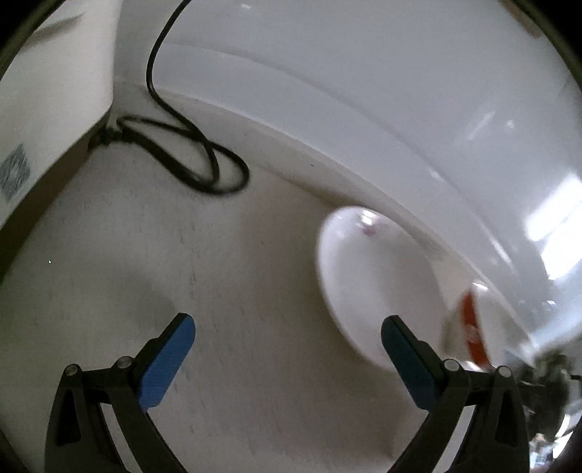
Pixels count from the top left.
how far apart the spot at (272,94) and the tabletop @ (254,254)
=> About 12.8 cm
